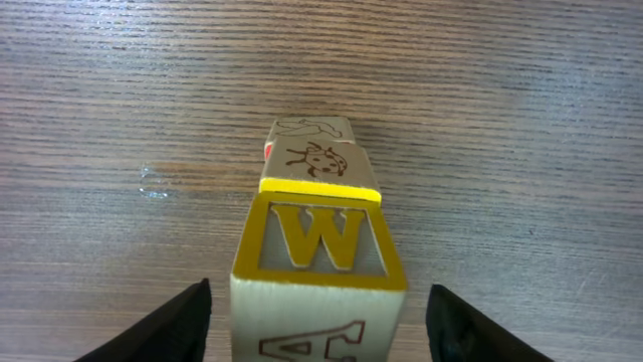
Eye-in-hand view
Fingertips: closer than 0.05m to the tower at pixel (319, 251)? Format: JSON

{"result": true}

